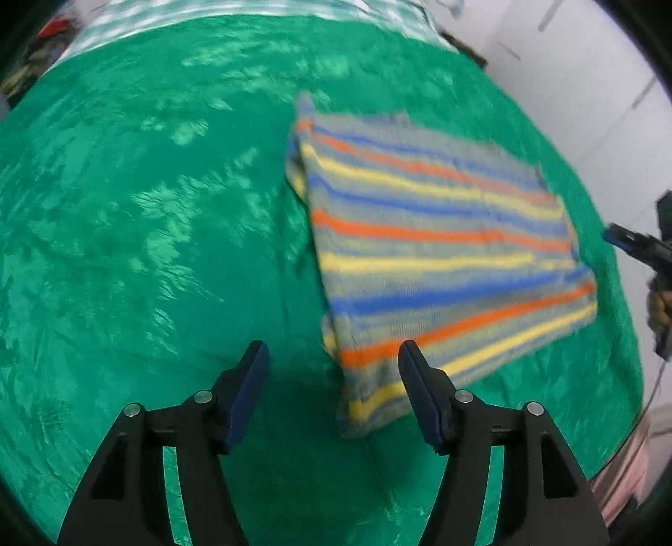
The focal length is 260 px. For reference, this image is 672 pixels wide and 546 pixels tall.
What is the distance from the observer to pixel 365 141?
0.21 m

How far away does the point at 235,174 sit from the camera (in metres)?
0.17

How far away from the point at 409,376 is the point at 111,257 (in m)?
0.19

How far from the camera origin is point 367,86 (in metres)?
0.27

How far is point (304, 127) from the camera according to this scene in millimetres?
200

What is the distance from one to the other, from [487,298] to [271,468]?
0.634 feet

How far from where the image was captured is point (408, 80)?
318 millimetres

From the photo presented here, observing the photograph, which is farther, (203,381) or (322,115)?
(322,115)

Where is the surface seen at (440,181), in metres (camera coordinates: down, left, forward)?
(-0.093, -0.102, 0.220)

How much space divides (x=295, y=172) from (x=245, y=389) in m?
0.16

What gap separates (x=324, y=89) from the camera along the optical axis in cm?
24.8

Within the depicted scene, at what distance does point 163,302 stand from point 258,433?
0.09 m

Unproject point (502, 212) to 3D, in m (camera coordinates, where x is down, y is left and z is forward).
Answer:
(-0.072, -0.184, 0.231)

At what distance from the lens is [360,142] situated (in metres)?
0.21

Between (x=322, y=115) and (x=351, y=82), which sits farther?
(x=351, y=82)

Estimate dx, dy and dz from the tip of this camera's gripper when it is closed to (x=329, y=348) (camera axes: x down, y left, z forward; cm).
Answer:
(0.4, 0.2, 1.2)

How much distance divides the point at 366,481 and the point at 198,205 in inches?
8.17

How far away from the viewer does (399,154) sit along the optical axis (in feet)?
0.72

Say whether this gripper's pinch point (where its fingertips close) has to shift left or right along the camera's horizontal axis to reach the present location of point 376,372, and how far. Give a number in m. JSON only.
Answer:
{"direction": "right", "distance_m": 0.025}

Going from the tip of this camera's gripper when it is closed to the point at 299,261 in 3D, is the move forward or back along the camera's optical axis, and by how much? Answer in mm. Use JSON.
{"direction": "forward", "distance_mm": 28}

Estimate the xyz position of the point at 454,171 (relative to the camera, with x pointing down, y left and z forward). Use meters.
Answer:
(-0.112, -0.126, 0.233)

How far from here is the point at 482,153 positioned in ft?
0.87

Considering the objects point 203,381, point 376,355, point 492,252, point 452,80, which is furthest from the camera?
point 452,80

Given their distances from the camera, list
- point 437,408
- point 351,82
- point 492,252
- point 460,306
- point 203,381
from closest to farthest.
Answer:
point 437,408 < point 203,381 < point 460,306 < point 492,252 < point 351,82

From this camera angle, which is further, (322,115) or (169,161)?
(322,115)

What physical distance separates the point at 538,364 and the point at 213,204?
0.30 meters

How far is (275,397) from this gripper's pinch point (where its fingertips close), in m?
0.04
